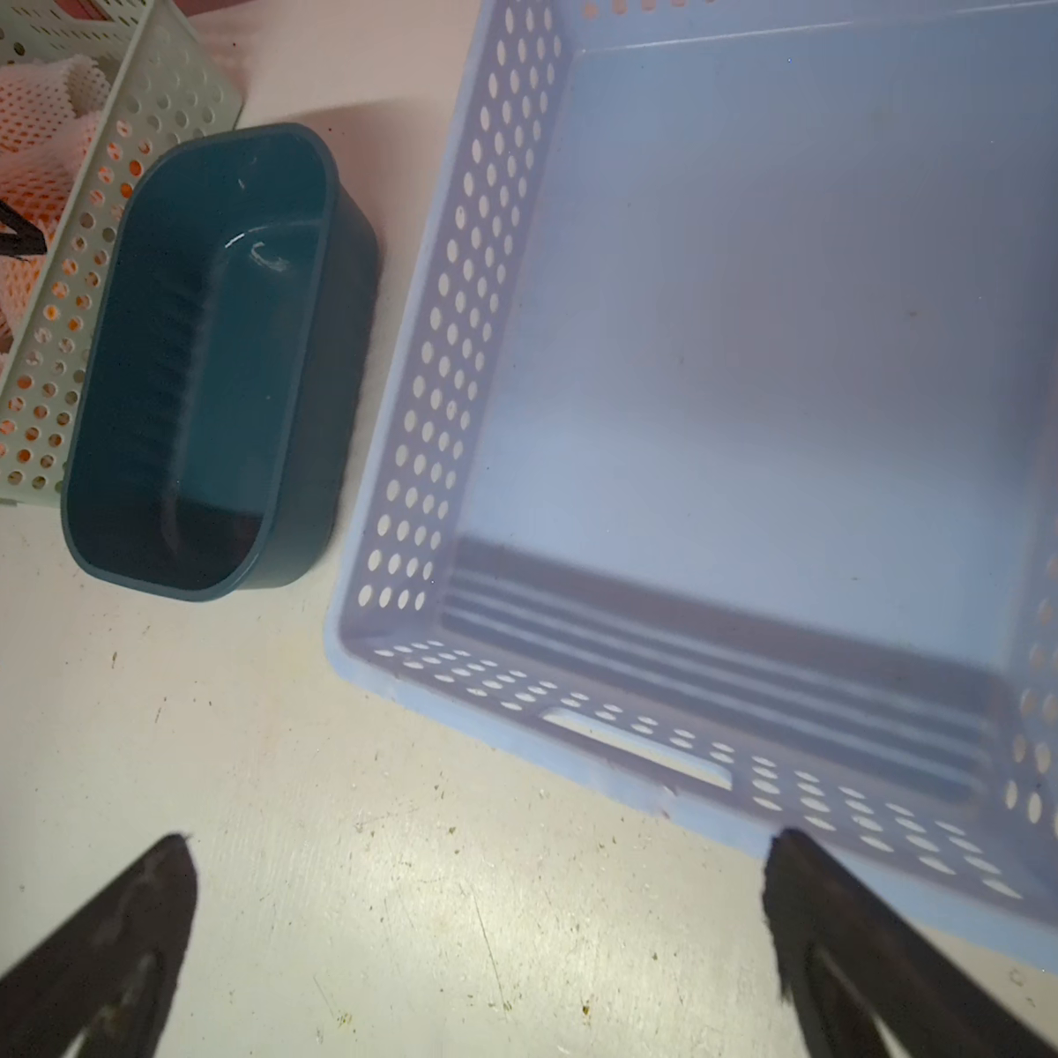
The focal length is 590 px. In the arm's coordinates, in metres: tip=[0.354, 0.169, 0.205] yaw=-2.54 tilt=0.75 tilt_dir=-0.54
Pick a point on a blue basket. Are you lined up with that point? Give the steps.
Blue basket: pixel (788, 523)
Going straight down, the gripper lands at: (611, 762)
Offset right in the picture ≈ 0.066 m
Offset up in the picture ≈ 0.086 m
Picture right, in the arm's axes = (cos(yaw), sin(yaw)) = (cos(-2.54), sin(-2.54)) = (-0.824, -0.566)
Picture up, in the arm's axes = (-sin(yaw), cos(yaw)) = (0.566, -0.824)
Move = offset right × picture right + offset up × picture up = 0.066 × (-0.824, -0.566) + 0.086 × (0.566, -0.824) = (-0.006, -0.108) m
New position = tip + move = (0.354, 0.169) + (-0.006, -0.108) = (0.348, 0.061) m
Distance to move = √((-0.006)² + (-0.108)²) = 0.108 m
Lined up (within 0.02 m)? 0.108 ≥ 0.02, so no
